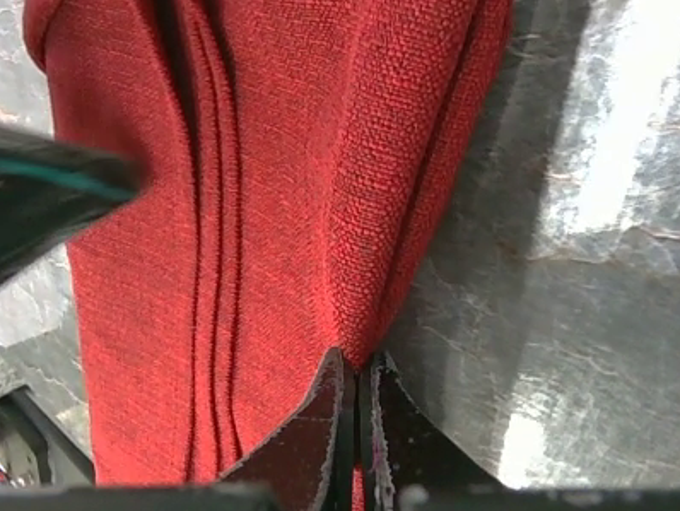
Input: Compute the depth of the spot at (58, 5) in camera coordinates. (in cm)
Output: 21 centimetres
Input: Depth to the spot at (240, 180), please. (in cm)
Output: 19 centimetres
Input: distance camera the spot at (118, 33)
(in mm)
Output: 200 millimetres
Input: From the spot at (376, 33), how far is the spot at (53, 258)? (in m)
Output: 0.25 metres
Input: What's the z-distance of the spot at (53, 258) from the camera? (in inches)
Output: 13 inches
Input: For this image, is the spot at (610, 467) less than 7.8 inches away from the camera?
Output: Yes
